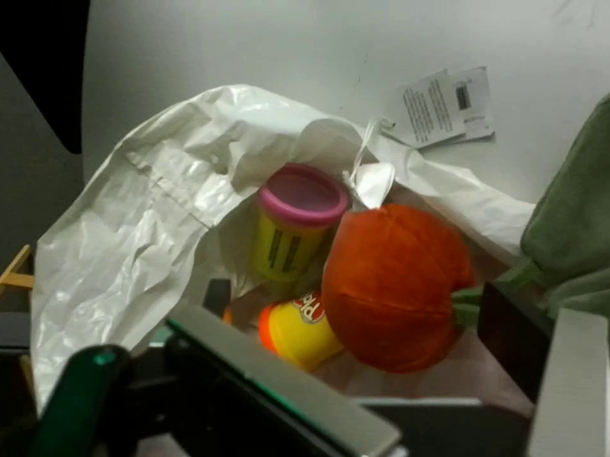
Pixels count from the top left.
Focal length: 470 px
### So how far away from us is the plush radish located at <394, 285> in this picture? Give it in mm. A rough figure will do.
207 millimetres.

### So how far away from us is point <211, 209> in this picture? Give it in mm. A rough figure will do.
242 millimetres.

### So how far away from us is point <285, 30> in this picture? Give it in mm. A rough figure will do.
264 millimetres.

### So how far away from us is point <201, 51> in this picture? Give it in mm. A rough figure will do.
289 millimetres.

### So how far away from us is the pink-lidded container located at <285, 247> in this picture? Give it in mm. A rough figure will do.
256 millimetres.

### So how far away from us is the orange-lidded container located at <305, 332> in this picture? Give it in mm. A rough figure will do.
269 millimetres.

